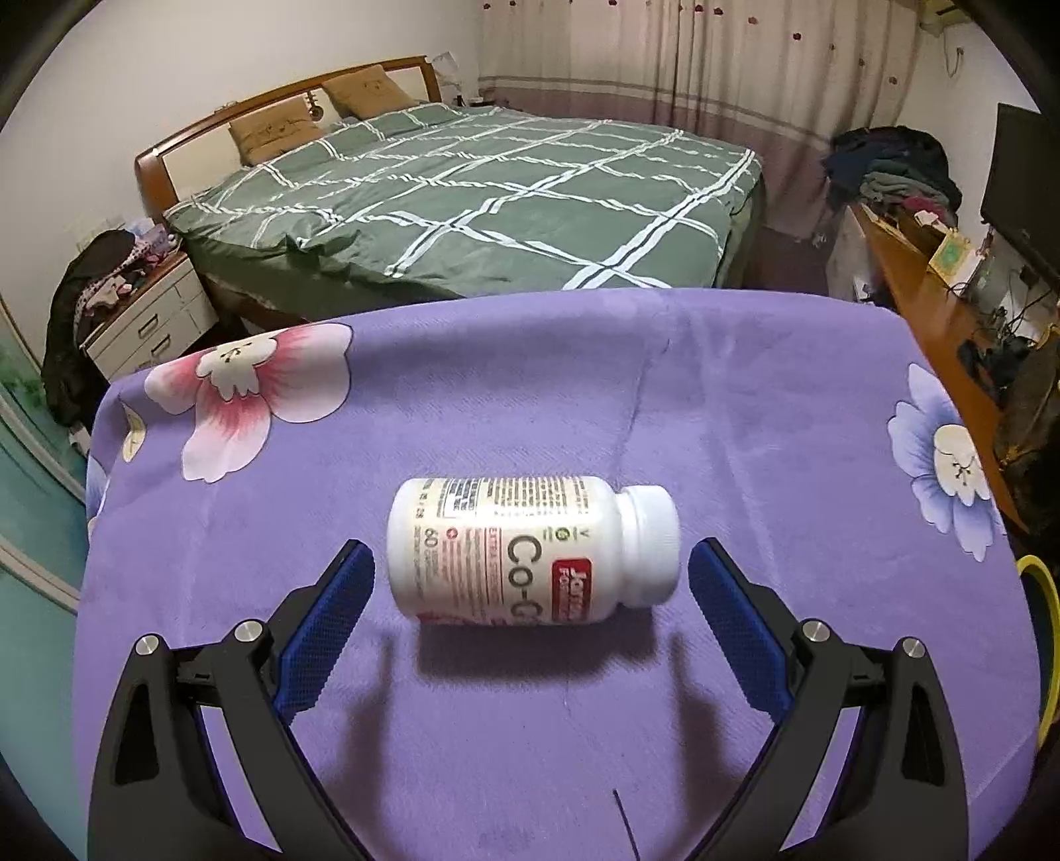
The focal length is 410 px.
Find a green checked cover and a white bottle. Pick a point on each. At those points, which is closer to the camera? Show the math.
Green checked cover: at (428, 201), depth ≈ 81.5 cm
White bottle: at (554, 548), depth ≈ 10.4 cm
Depths: 10.4 < 81.5
Answer: white bottle
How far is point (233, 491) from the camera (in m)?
0.17
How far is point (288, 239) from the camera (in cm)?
77.8
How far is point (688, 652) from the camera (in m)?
0.12
